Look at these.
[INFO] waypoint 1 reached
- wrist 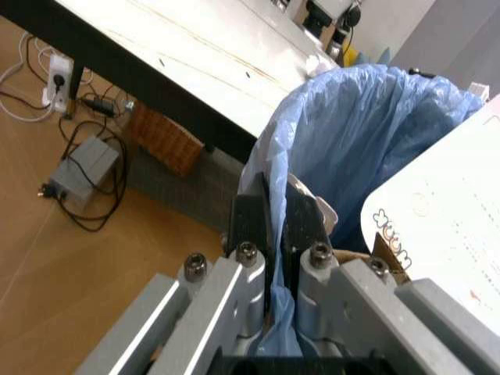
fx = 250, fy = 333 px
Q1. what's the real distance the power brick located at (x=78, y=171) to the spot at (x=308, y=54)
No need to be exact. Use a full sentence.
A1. The 3D distance between the power brick located at (x=78, y=171) and the spot at (x=308, y=54) comes to 0.88 metres.

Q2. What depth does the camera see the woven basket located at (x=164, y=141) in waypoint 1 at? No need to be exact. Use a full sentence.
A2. The woven basket located at (x=164, y=141) in waypoint 1 sits 1.05 metres from the camera.

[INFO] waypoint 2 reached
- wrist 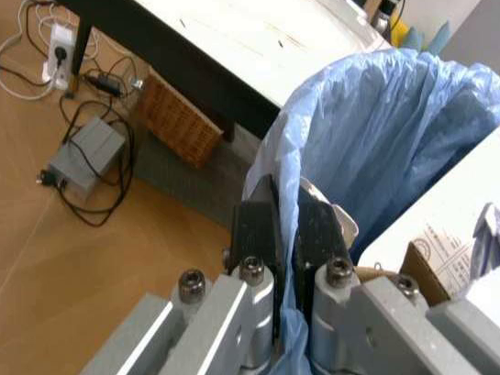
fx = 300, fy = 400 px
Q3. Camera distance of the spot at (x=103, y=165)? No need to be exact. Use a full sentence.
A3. The distance from the camera to the spot at (x=103, y=165) is 1.01 metres.

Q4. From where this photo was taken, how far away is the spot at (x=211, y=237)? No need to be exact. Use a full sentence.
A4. The estimated depth of the spot at (x=211, y=237) from the camera is 1.18 metres.

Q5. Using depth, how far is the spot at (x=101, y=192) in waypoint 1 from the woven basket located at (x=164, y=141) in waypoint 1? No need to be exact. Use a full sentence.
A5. The vector from the spot at (x=101, y=192) in waypoint 1 to the woven basket located at (x=164, y=141) in waypoint 1 has a length of 0.29 metres.

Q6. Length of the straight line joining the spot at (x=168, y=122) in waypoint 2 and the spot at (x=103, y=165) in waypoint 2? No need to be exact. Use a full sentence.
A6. From the spot at (x=168, y=122) in waypoint 2 to the spot at (x=103, y=165) in waypoint 2 it is 0.24 metres.

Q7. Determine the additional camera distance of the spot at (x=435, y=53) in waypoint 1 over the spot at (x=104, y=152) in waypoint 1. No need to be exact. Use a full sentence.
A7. The additional distance from the camera to the spot at (x=435, y=53) in waypoint 1, beyond the spot at (x=104, y=152) in waypoint 1, is 0.50 metres.

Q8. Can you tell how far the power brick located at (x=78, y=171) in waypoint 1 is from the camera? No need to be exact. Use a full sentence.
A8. In camera coordinates, the power brick located at (x=78, y=171) in waypoint 1 has a depth of 0.94 metres.

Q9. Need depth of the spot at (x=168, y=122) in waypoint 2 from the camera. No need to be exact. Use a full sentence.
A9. The range from the camera to the spot at (x=168, y=122) in waypoint 2 is 1.06 metres.

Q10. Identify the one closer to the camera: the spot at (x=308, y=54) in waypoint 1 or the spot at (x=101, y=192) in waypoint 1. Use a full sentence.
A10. Of the spot at (x=308, y=54) in waypoint 1 and the spot at (x=101, y=192) in waypoint 1, the camera is closer to the spot at (x=308, y=54) in waypoint 1.

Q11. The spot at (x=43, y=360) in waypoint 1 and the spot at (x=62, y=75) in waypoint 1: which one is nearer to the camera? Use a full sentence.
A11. Looking at the spot at (x=43, y=360) in waypoint 1 and the spot at (x=62, y=75) in waypoint 1, what sits nearer the lens is the spot at (x=43, y=360) in waypoint 1.

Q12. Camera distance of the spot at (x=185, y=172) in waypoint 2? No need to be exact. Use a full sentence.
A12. Seen from the camera, the spot at (x=185, y=172) in waypoint 2 lies at a depth of 1.12 metres.

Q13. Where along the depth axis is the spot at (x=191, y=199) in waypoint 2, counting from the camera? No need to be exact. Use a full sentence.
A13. In camera coordinates, the spot at (x=191, y=199) in waypoint 2 has a depth of 1.16 metres.

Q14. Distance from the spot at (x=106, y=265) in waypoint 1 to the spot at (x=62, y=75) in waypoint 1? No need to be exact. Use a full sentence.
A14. The actual distance between the spot at (x=62, y=75) in waypoint 1 and the spot at (x=106, y=265) in waypoint 1 is close to 0.61 metres.

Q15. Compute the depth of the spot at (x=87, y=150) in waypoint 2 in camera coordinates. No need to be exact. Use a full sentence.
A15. The spot at (x=87, y=150) in waypoint 2 appears at a camera distance of 1.00 metres.

